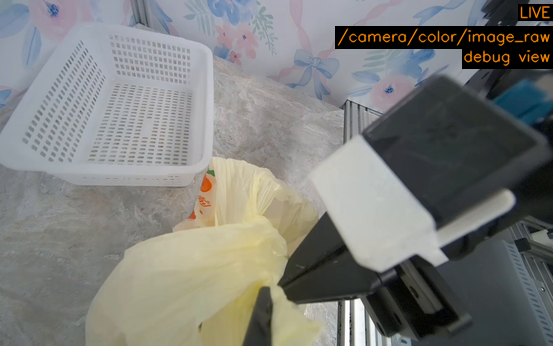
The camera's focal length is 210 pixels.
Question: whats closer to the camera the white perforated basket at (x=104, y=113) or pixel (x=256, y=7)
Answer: the white perforated basket at (x=104, y=113)

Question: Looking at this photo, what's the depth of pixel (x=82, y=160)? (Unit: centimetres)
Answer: approximately 37.4 centimeters

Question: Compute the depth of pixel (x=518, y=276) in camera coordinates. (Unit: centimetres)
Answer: approximately 52.7 centimeters

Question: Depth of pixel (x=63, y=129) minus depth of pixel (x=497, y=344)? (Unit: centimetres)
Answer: approximately -7.2 centimeters

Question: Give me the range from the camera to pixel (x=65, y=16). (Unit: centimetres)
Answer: approximately 47.0 centimeters

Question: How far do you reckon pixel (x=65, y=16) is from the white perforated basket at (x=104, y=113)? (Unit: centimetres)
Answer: approximately 24.9 centimeters

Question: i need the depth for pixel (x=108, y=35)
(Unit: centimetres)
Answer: approximately 43.9 centimeters

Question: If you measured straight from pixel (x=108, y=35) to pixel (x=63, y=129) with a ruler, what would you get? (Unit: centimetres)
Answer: approximately 22.0 centimeters

